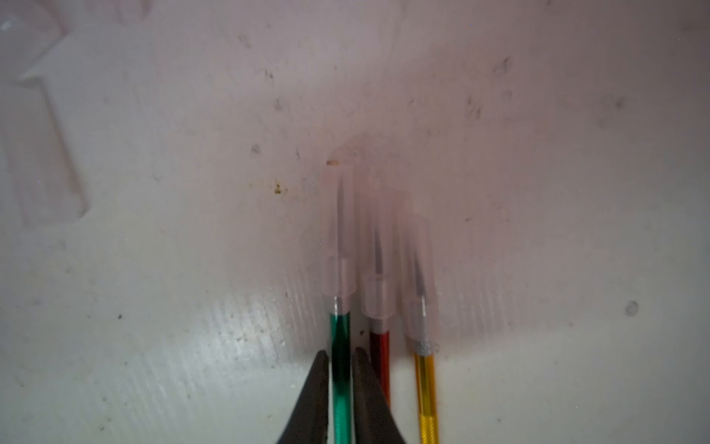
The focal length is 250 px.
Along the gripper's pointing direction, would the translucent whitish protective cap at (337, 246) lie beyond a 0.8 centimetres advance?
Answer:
Yes
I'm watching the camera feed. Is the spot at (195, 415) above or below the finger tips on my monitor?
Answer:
The spot at (195, 415) appears below the finger tips in the image.
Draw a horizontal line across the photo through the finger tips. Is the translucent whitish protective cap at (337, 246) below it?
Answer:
No.
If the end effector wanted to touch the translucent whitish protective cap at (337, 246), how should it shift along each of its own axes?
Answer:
Shift 3 millimetres left, 38 millimetres up and 18 millimetres forward.
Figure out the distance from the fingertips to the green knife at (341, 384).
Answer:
About 7 millimetres straight-line.
